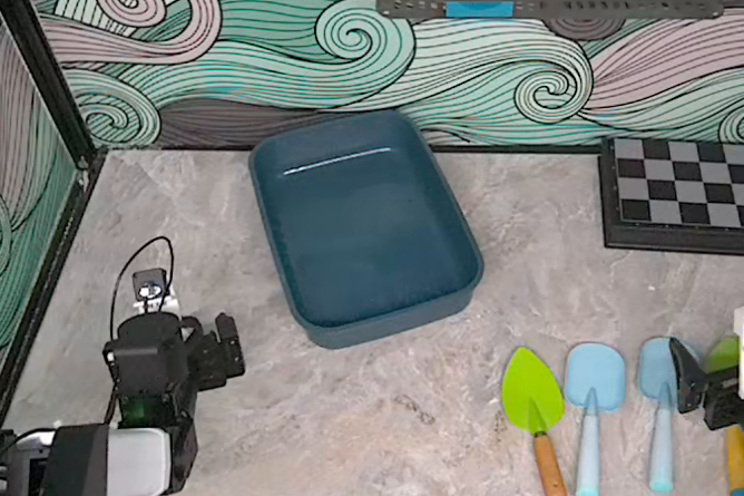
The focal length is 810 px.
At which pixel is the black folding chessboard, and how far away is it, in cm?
(716, 197), 112.5 cm
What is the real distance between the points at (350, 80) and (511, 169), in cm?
27.4
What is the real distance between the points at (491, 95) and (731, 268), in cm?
41.9
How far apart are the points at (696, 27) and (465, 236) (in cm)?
44.1
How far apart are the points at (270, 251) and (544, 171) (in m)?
0.430
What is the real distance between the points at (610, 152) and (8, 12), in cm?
84.2
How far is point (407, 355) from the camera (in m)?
1.011
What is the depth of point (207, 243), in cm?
112.5
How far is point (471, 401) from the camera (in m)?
0.967
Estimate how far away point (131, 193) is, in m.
1.185
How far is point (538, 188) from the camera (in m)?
1.200
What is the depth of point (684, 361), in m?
0.852
